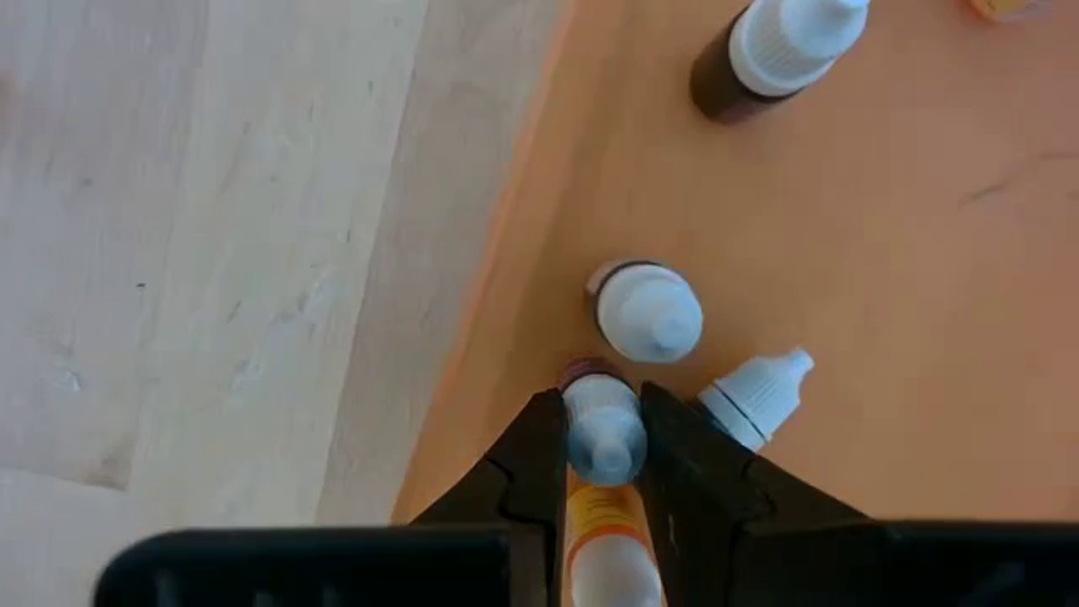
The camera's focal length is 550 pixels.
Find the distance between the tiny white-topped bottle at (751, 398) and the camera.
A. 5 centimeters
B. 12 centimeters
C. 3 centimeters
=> B.
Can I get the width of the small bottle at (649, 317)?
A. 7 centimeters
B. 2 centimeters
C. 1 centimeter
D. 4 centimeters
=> B.
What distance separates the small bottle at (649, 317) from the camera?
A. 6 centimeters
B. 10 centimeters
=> B.
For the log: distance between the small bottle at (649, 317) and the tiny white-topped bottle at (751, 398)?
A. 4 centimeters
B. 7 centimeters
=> A.
